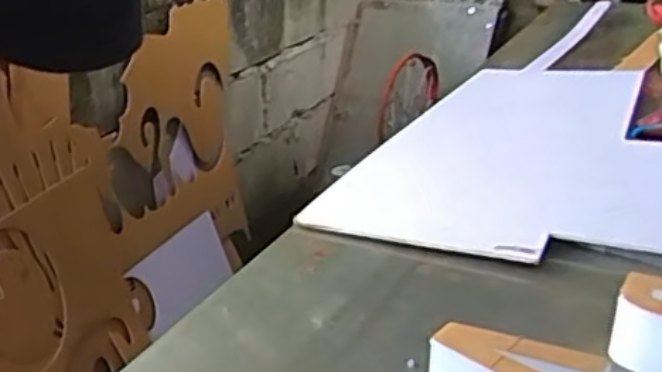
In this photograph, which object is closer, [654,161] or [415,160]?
[654,161]

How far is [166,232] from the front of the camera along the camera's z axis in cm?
172.3

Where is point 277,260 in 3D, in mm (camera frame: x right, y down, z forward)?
(-42, 59, 625)

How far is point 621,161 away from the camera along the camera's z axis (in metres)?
0.943

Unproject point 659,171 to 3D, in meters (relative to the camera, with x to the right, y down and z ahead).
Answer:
(0.333, -0.012, 0.890)

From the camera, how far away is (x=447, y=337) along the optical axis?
1.497 ft

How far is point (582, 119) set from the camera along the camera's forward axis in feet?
3.481

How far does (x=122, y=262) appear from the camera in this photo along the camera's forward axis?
1553mm

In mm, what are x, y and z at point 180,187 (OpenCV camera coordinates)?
(-349, 3, 1821)

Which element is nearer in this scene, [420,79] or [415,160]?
[415,160]

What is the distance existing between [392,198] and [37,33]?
3.966ft

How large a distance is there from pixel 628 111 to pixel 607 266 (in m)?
0.374

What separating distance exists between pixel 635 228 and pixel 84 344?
96.9 cm

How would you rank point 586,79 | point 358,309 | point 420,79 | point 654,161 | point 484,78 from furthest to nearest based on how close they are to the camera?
point 420,79 > point 484,78 > point 586,79 > point 654,161 > point 358,309

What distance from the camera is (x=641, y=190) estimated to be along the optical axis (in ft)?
2.926

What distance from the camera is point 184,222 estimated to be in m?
1.817

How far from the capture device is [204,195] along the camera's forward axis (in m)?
1.896

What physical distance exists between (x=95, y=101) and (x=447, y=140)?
0.660m

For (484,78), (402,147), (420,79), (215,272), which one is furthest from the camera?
(420,79)

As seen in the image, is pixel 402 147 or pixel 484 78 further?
pixel 402 147

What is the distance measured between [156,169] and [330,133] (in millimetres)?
1123

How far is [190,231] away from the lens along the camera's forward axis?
1812 millimetres

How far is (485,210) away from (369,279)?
635mm
